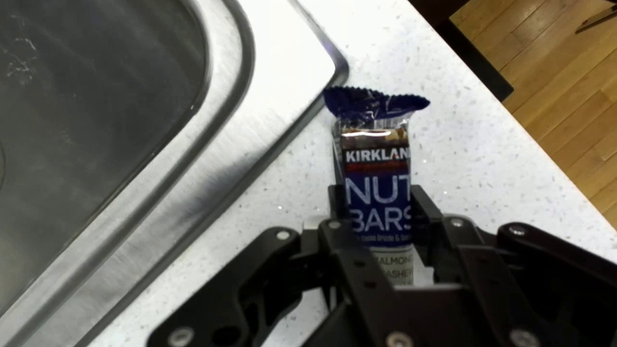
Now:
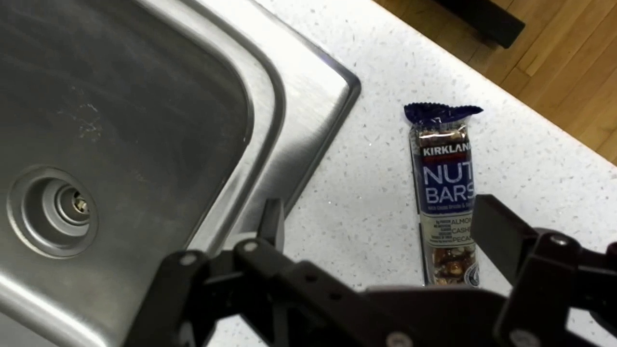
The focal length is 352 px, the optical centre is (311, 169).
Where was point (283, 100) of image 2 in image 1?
[250, 67]
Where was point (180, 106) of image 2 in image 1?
[136, 66]
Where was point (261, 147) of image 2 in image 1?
[211, 121]
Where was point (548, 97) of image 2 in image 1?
hidden
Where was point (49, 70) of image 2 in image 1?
out of view
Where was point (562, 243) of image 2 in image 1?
on the gripper
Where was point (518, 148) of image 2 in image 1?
[516, 189]
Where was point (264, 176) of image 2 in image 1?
[206, 158]
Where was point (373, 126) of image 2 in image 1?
hidden
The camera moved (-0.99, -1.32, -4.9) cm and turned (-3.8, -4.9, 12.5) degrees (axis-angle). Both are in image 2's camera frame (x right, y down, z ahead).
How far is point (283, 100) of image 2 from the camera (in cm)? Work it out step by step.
In image 1: (250, 67)
Lens distortion: small
Corrected for the turn = (250, 67) rotated by (3.8, 4.9, -12.5) degrees = (256, 56)
Disparity in y = 56 - 100 = -44 px
Pixels from centre = 56 - 169 = -113 px
Depth = (focal length * move down - pixels from centre * move ahead) / disparity = (352 * (-1.32) - (-113) * (-4.9)) / (-44) = (-464.64 - 553.7) / (-44) = -1018.34 / (-44) = 23.1 cm
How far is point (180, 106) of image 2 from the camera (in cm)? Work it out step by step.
In image 1: (136, 66)
Lens distortion: small
Corrected for the turn = (136, 66) rotated by (3.8, 4.9, -12.5) degrees = (149, 82)
Disparity in x = 149 - 180 = -31 px
Pixels from centre = 149 - 311 = -162 px
Depth = (focal length * move right - pixels from centre * move ahead) / disparity = (352 * (-0.99) - (-162) * (-4.9)) / (-31) = (-348.48 - 793.8) / (-31) = -1142.28 / (-31) = 36.8 cm
